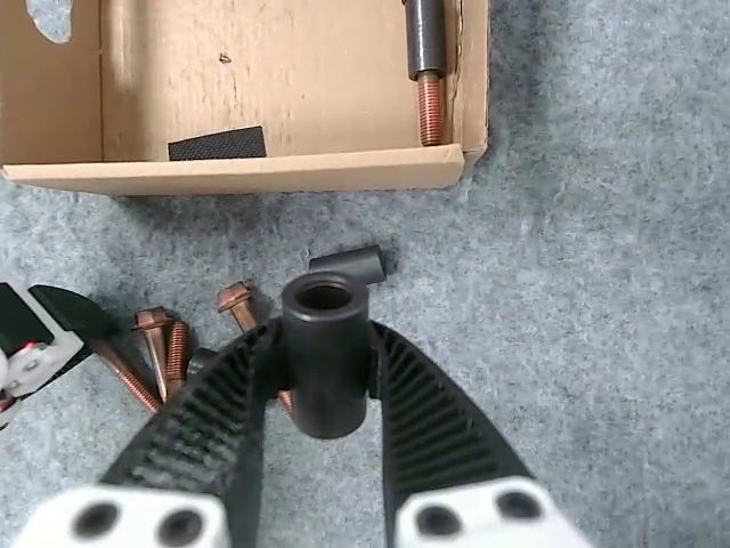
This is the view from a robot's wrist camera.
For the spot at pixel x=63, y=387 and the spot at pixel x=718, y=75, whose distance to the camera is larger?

The spot at pixel x=63, y=387.

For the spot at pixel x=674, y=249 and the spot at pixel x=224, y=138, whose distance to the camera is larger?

The spot at pixel x=224, y=138.

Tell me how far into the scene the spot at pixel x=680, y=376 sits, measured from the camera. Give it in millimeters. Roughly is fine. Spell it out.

Two hundred twenty-nine millimetres.

